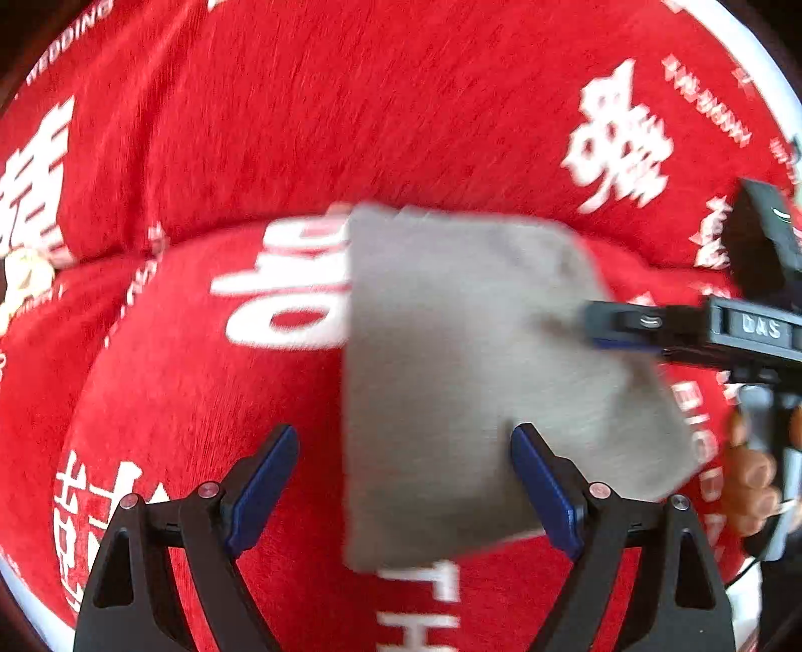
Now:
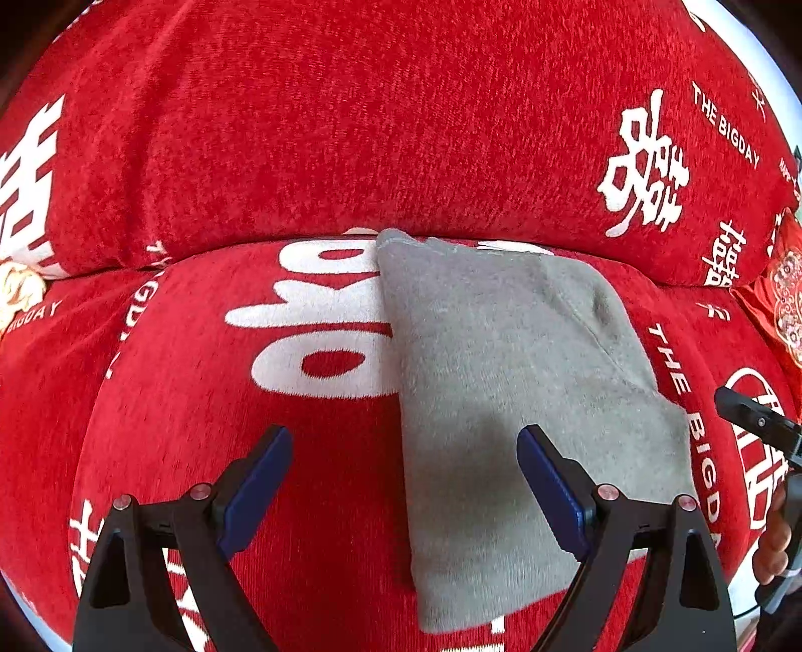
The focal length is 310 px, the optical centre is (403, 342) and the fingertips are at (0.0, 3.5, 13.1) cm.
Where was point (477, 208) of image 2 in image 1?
[445, 184]
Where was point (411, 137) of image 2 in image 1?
[376, 120]
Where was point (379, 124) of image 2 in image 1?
[346, 110]
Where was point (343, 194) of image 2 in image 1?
[318, 175]
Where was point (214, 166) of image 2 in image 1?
[205, 155]
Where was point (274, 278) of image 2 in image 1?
[256, 252]
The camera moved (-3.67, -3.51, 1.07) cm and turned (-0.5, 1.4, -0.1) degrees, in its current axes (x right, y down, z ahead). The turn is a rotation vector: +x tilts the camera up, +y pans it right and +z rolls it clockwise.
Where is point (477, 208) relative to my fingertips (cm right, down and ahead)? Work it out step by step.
Match in image 1: (445, 184)
Lens distortion: too large to triangulate
Depth by eye ~ 27.9 cm
Right of the camera ~ 7.3 cm
Down from the camera ~ -13.1 cm
From the fingertips = (right, down, depth) - fingertips = (7.3, -13.1, 27.9) - (0.0, 3.5, 13.1) = (7.3, -16.6, 14.8) cm
Would closing now pinch that exact spot? no
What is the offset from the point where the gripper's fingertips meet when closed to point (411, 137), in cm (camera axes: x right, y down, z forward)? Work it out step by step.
Match in image 1: (376, 120)
Lens distortion: too large to triangulate
Depth by eye ~ 21.5 cm
Right of the camera ~ 0.6 cm
Down from the camera ~ -16.9 cm
From the fingertips = (right, down, depth) - fingertips = (0.6, -16.9, 21.5) - (0.0, 3.5, 13.1) = (0.6, -20.4, 8.4) cm
Would closing now pinch that exact spot? no
